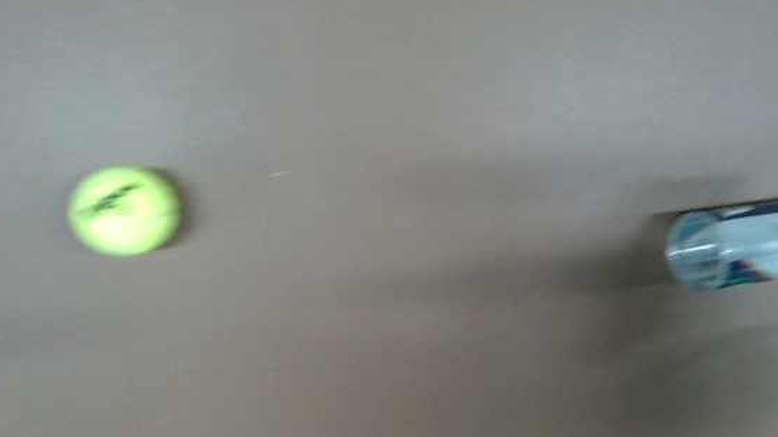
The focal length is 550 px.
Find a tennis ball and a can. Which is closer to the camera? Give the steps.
Tennis ball: at (125, 207), depth: about 40.3 cm
Can: at (724, 248), depth: about 50.0 cm
Comparison: 40.3 < 50.0
Closer to the camera: tennis ball
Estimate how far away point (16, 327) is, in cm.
46.8
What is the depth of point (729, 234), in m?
0.499
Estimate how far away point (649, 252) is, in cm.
55.0
